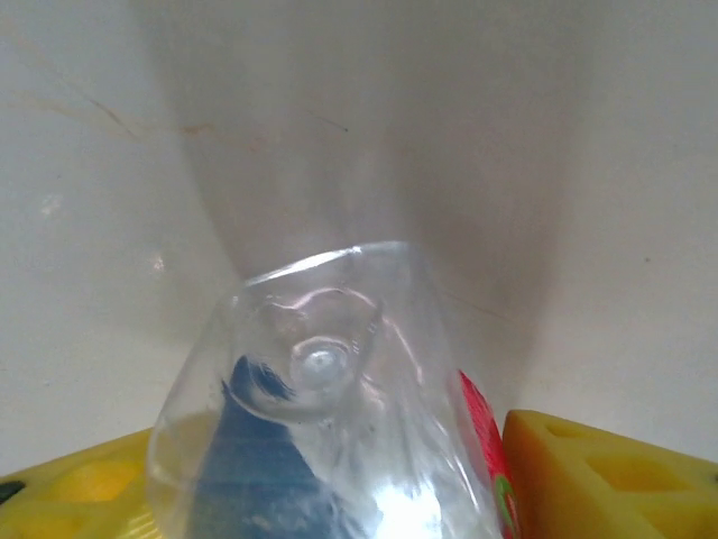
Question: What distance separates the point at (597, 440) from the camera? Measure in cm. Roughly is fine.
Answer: about 7 centimetres

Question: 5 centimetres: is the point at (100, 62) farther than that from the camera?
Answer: yes

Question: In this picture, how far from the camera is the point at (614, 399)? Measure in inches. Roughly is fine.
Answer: about 5 inches

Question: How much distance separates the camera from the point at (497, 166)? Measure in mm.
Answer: about 87 millimetres

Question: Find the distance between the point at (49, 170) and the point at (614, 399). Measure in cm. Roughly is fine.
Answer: about 15 centimetres

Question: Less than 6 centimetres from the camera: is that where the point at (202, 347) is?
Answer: no

